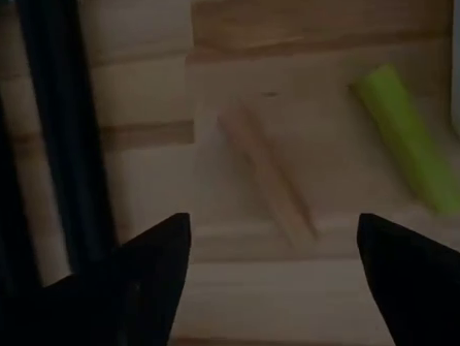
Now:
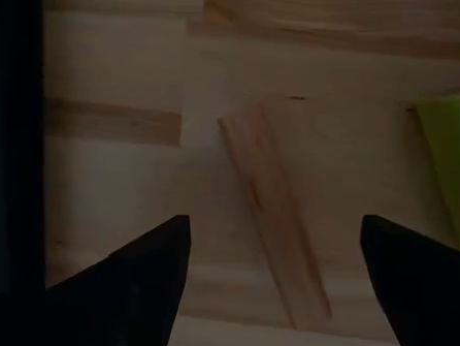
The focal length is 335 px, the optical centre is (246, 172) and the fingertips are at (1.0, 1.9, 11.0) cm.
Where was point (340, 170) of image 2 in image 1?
[311, 137]
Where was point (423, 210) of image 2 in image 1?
[375, 149]
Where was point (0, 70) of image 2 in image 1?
[73, 114]
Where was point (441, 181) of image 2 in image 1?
[380, 130]
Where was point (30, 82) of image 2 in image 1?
[91, 118]
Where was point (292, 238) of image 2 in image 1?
[283, 192]
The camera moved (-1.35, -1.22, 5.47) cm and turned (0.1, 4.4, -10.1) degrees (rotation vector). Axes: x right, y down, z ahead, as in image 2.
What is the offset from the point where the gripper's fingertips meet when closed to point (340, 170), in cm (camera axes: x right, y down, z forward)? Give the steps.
In image 1: (311, 137)
Lens distortion: small
With the camera's turn undone = (311, 137) rotated by (-0.1, -4.4, 10.1) degrees = (290, 148)
Parallax in x = 290 − 340 = -50 px
Pixels from centre = 290 − 246 = 44 px
Depth = (focal length × move right − pixels from centre × move ahead) / parallax = (335 × (-1.35) − 44 × 5.47) / (-50) = (-452.25 − 240.68) / (-50) = -692.93 / (-50) = 13.9 cm
Right of the camera = (x − centre x) × depth / focal length = (340 − 246) × 13.9 / 335 = 3.9 cm
Down from the camera = (y − centre y) × depth / focal length = (170 − 172) × 13.9 / 335 = -0.1 cm
Offset = (right, down, depth) − fingertips = (3.9, -0.1, 13.9) − (1.0, 1.9, 11.0) = (2.9, -2.0, 2.9) cm
Between the fingers? no
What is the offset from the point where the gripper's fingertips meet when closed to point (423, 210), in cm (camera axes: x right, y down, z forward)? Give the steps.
In image 1: (375, 149)
Lens distortion: small
With the camera's turn undone = (375, 149) rotated by (-0.1, -4.4, 10.1) degrees = (348, 170)
Parallax in x = 348 − 423 = -75 px
Pixels from centre = 348 − 246 = 102 px
Depth = (focal length × move right − pixels from centre × move ahead) / parallax = (335 × (-1.35) − 102 × 5.47) / (-75) = (-452.25 − 557.94) / (-75) = -1010.19 / (-75) = 13.5 cm
Right of the camera = (x − centre x) × depth / focal length = (423 − 246) × 13.5 / 335 = 7.1 cm
Down from the camera = (y − centre y) × depth / focal length = (210 − 172) × 13.5 / 335 = 1.5 cm
Offset = (right, down, depth) − fingertips = (7.1, 1.5, 13.5) − (1.0, 1.9, 11.0) = (6.1, -0.4, 2.5) cm
Between the fingers? no
